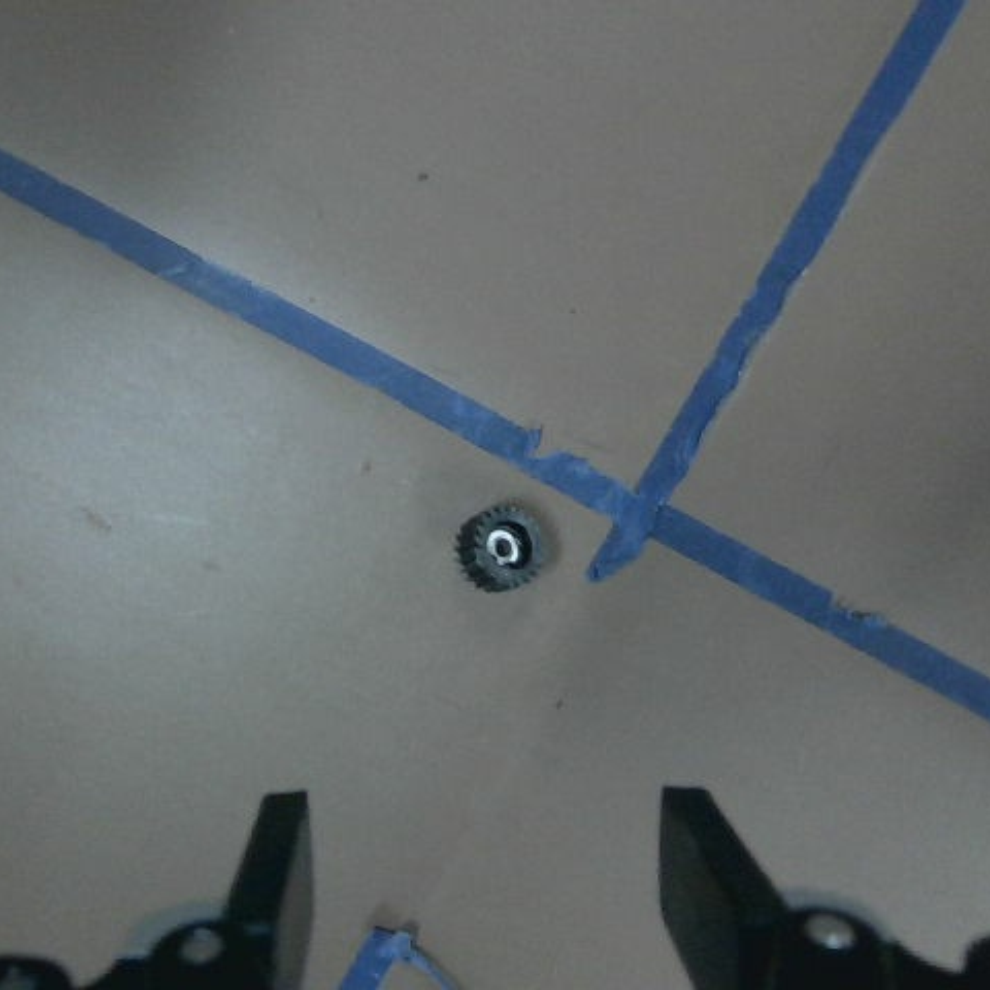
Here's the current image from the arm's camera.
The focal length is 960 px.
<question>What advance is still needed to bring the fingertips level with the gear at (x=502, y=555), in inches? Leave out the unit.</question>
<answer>4.0</answer>
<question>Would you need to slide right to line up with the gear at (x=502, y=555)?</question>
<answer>Yes</answer>
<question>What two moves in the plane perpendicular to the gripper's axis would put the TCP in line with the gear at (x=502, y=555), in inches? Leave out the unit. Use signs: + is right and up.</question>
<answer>0.5, 1.2</answer>
